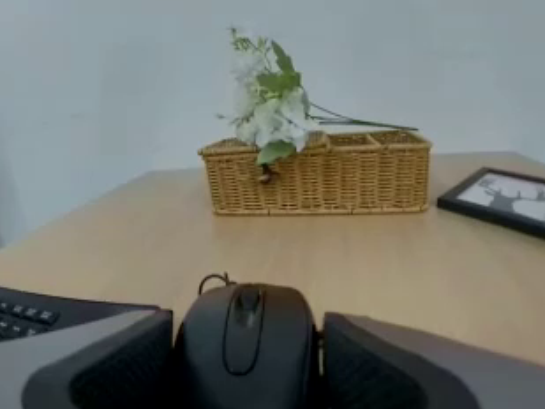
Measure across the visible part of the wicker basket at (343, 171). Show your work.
Physical size ≈ 28.7 cm
Opposite edges: (207, 175), (428, 171)
Size in pixels = √((428 − 207)² + (175 − 171)²) = 221 px
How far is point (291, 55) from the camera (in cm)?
57.6
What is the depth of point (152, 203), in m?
0.479
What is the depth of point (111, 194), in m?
0.569
